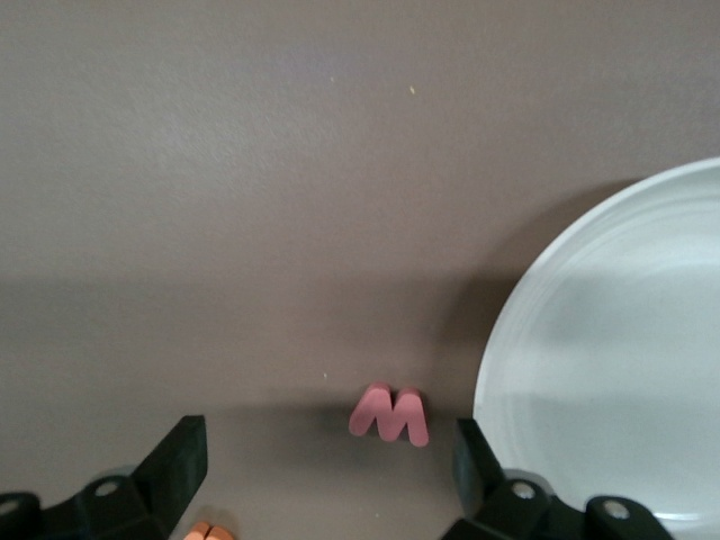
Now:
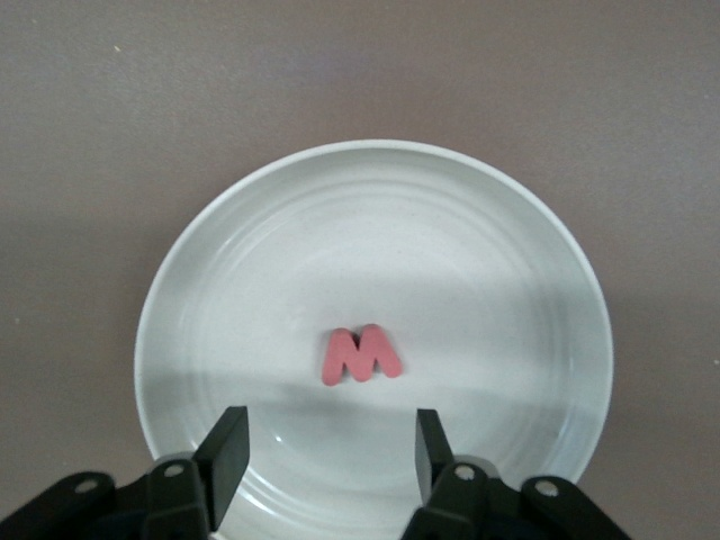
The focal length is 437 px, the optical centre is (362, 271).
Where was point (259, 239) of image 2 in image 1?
[584, 256]
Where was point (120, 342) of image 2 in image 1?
[431, 383]
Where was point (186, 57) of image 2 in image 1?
[482, 85]
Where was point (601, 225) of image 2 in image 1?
out of view
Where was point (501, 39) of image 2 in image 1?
out of view
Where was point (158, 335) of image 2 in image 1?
[497, 371]
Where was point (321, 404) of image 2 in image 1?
[654, 422]
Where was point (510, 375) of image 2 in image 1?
out of view
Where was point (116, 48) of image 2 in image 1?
[411, 90]
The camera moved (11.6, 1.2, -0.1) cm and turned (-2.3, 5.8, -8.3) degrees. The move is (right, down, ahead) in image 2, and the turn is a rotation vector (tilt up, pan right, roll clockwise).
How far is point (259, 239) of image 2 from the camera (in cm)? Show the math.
Same point in image 1: (584, 256)
Lens distortion: small
Corrected for the turn = (584, 256) rotated by (2.3, -5.8, 8.3) degrees = (532, 267)
Disparity in x = 532 - 259 = 273 px
Pixels from centre = 532 - 362 = 170 px
Depth = (focal length * move right - pixels from centre * move ahead) / disparity = (437 * 11.6 - 170 * (-0.1)) / 273 = (5069.2 - (-17)) / 273 = 5086.2 / 273 = 18.6 cm
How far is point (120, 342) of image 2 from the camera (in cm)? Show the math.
Same point in image 1: (431, 383)
Lens distortion: small
Corrected for the turn = (431, 383) rotated by (2.3, -5.8, 8.3) degrees = (371, 369)
Disparity in x = 371 - 120 = 251 px
Pixels from centre = 371 - 362 = 9 px
Depth = (focal length * move right - pixels from centre * move ahead) / disparity = (437 * 11.6 - 9 * (-0.1)) / 251 = (5069.2 - (-0.9)) / 251 = 5070.1 / 251 = 20.2 cm
